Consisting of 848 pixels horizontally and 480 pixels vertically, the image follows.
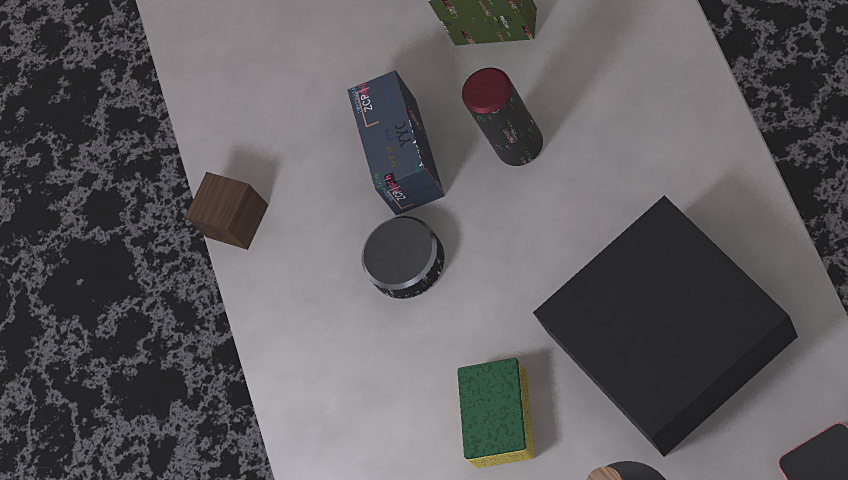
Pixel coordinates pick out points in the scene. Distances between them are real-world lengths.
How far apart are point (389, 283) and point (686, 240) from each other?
323mm

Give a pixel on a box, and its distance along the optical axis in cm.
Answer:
(666, 325), 189.3 cm

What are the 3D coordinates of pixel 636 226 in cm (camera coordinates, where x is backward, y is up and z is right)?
(-194.7, 1.4, 21.4)

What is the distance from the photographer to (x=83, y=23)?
3.147m

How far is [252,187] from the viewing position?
2128 mm

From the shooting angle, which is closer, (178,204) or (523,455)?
(523,455)

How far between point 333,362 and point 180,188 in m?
0.958

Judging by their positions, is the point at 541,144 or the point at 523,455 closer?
the point at 523,455

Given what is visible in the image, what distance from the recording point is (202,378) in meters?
2.809

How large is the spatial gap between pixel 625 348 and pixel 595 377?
1.62 inches

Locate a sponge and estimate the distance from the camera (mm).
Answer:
[495, 413], 1939 mm

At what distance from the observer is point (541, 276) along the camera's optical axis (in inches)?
79.73

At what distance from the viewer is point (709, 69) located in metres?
2.060

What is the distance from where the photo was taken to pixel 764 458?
1.871m

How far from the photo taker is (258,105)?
7.309ft

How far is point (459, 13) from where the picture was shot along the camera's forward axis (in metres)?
2.106

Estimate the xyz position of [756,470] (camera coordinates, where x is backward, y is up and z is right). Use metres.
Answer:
(-1.868, -0.223, 0.322)

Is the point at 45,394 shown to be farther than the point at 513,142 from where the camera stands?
Yes
